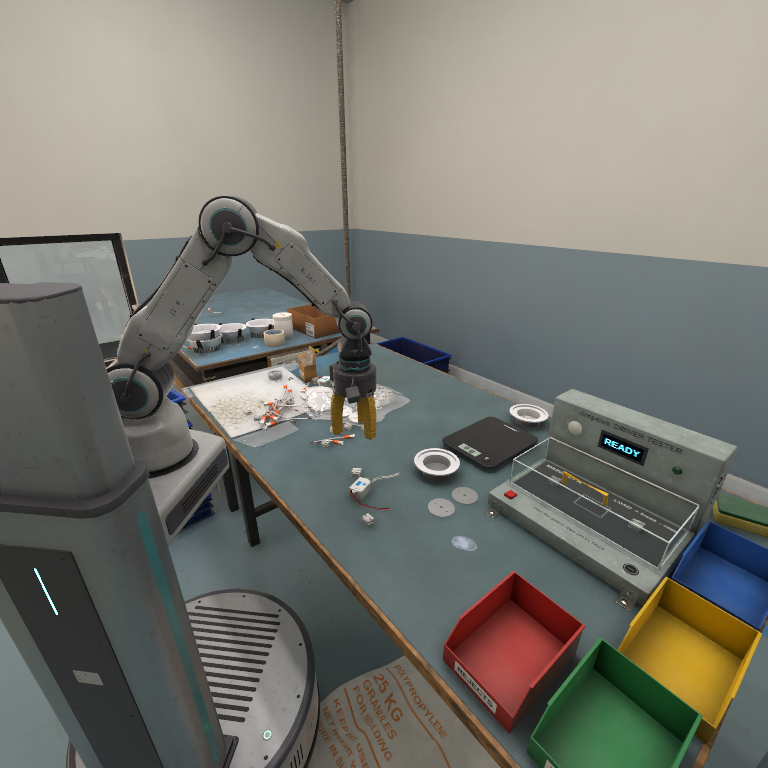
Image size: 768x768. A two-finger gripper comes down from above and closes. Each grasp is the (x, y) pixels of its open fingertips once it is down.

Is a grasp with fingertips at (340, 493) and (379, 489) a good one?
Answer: Yes

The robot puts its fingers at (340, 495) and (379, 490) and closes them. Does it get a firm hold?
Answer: Yes

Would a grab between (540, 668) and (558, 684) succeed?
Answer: Yes

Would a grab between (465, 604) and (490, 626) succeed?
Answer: Yes

